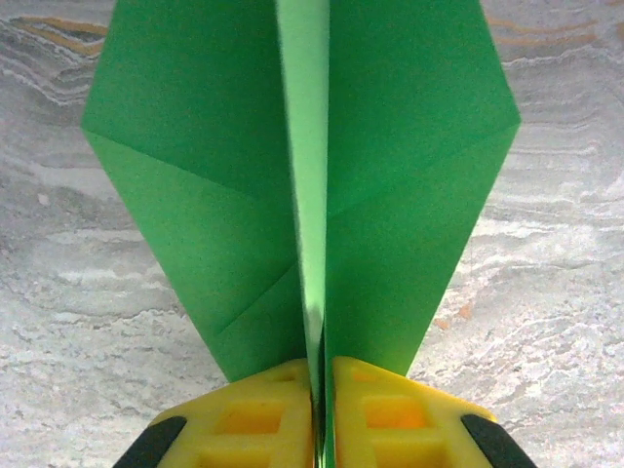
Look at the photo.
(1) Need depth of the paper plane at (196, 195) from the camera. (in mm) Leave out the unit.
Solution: 83
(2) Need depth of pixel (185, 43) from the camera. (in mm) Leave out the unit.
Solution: 81
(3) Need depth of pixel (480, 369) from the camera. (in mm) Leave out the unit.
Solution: 118
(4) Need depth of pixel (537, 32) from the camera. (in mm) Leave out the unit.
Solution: 99
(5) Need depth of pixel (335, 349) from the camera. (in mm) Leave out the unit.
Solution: 91
